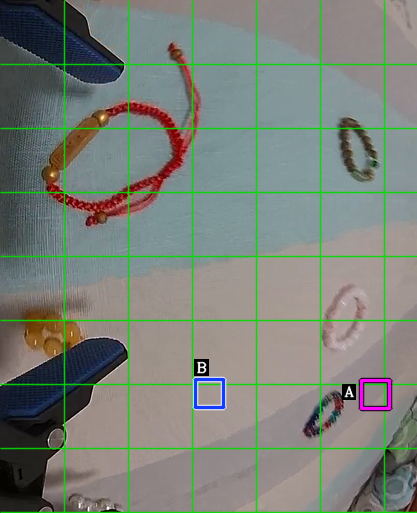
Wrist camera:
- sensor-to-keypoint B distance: 0.209 m
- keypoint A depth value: 0.428 m
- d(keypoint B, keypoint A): 0.368 m
